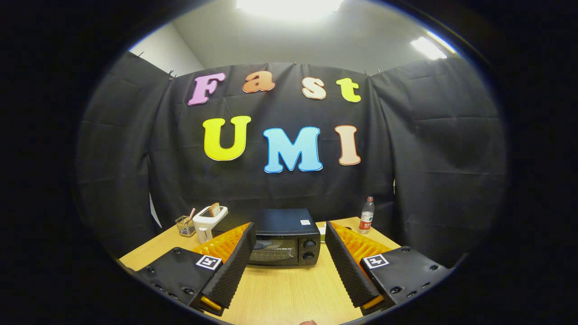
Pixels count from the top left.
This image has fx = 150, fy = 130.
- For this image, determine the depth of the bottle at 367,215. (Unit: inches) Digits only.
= 23.3
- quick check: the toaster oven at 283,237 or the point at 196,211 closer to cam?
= toaster oven at 283,237
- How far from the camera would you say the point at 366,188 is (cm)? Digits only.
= 94.1
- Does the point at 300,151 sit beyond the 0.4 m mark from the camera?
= yes
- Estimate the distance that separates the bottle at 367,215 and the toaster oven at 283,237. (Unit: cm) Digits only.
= 44.9
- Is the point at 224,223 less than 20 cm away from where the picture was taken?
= no
